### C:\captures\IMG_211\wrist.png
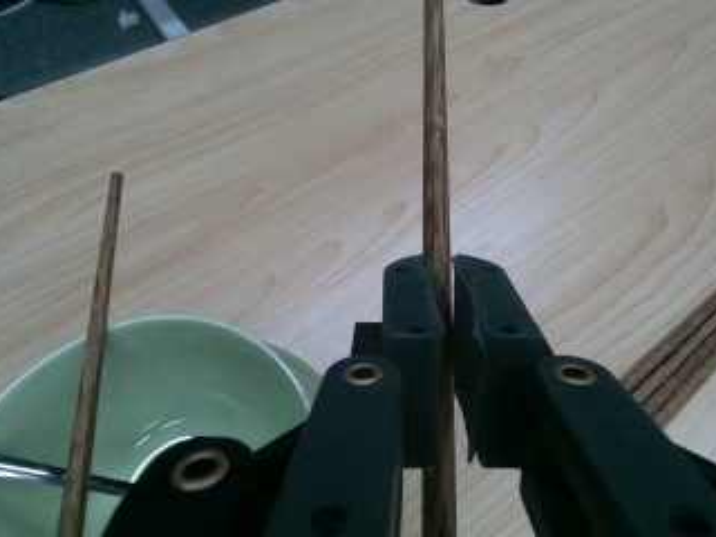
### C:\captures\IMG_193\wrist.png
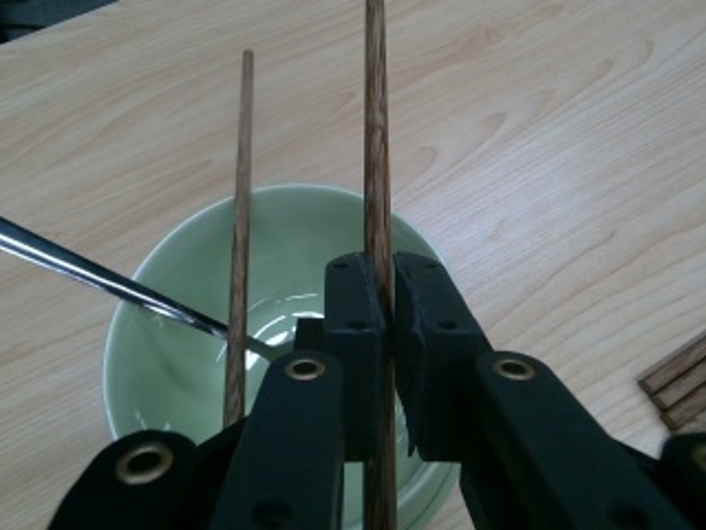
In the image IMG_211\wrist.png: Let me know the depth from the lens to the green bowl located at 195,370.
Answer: Maybe 20.1 cm.
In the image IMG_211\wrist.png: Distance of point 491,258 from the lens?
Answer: That's 27.7 cm.
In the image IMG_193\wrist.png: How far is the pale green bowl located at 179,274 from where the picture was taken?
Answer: Close to 17.9 cm.
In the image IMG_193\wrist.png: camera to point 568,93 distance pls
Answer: Its depth is about 29.4 cm.
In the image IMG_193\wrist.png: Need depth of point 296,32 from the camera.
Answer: Estimated at 32.6 cm.
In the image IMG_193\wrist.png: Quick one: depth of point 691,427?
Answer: The depth is 20.5 cm.
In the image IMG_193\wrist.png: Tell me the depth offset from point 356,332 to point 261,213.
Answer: Point 261,213 is farther by 10.6 cm.
